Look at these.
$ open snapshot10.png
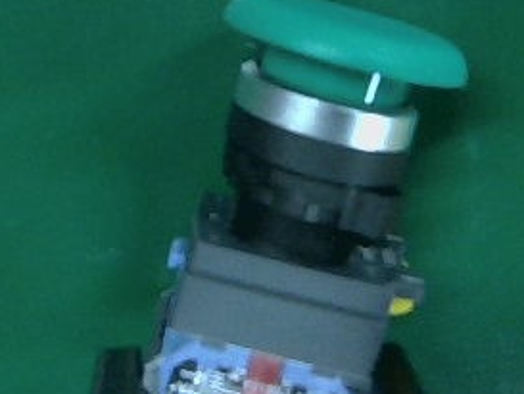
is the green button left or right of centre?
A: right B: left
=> A
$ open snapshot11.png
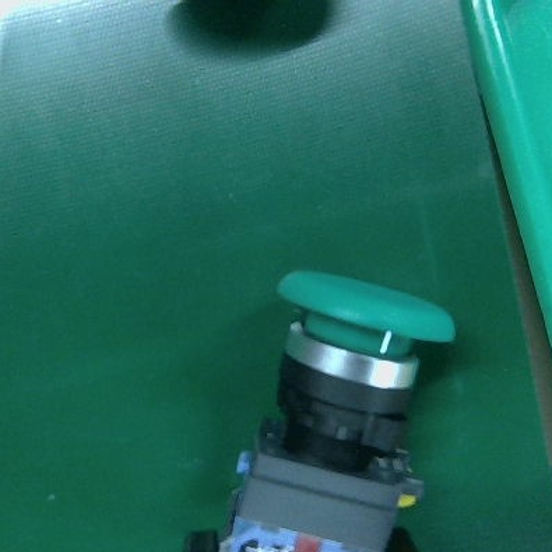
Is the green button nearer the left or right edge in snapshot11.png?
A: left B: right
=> B
